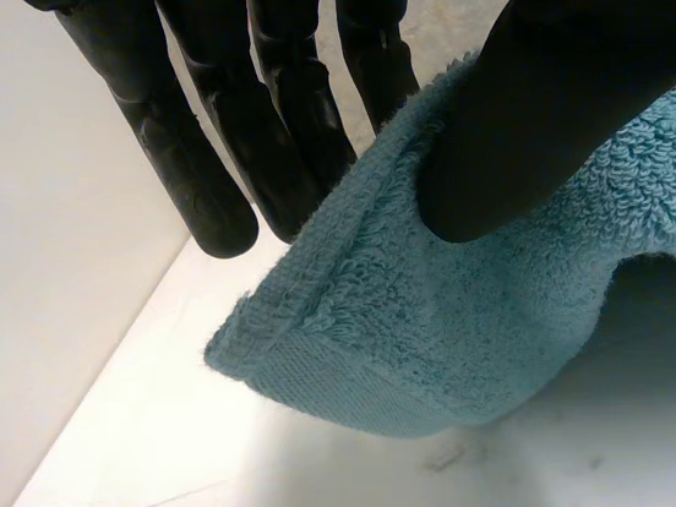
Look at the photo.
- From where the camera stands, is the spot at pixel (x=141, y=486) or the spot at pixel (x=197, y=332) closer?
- Going with the spot at pixel (x=141, y=486).
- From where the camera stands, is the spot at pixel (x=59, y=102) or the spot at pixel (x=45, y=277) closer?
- Going with the spot at pixel (x=45, y=277).
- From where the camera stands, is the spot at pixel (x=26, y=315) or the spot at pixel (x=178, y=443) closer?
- Going with the spot at pixel (x=178, y=443).
